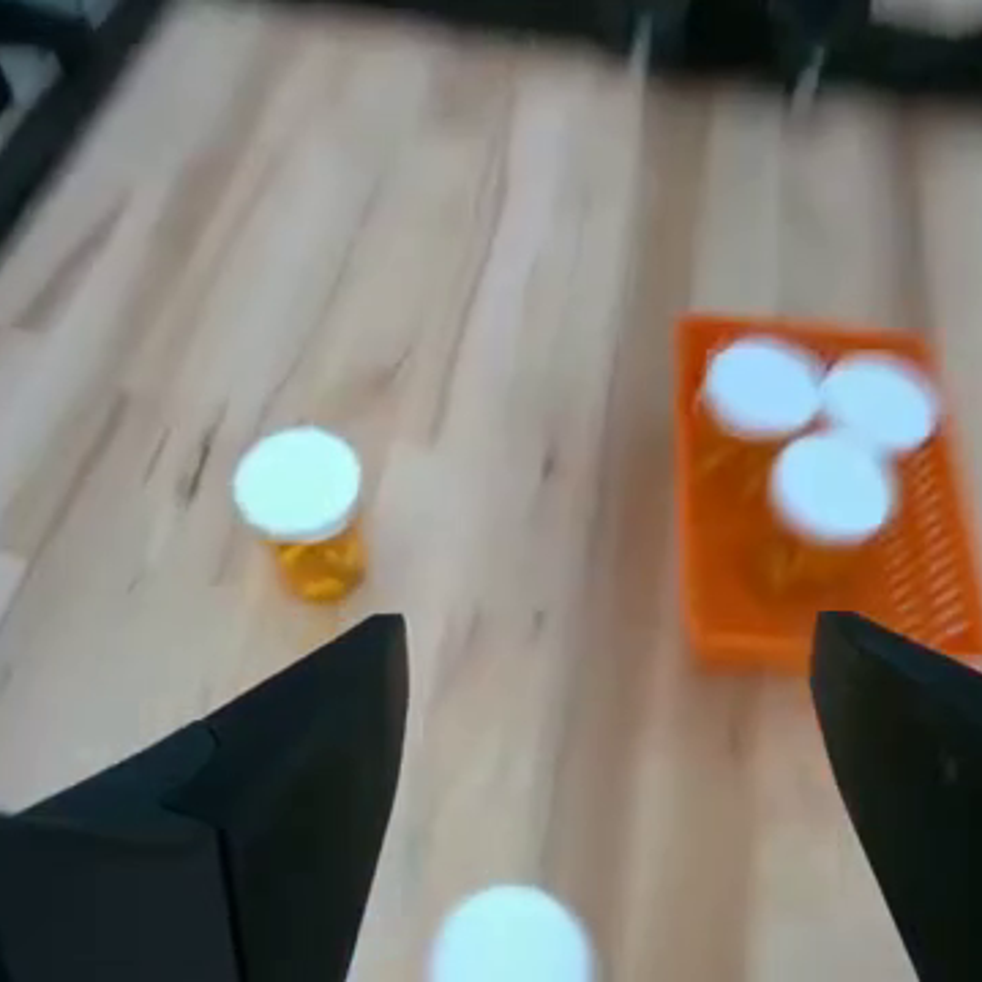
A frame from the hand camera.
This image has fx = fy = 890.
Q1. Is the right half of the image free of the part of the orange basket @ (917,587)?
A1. No

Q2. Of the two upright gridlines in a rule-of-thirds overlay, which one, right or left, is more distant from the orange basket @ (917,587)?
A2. Left

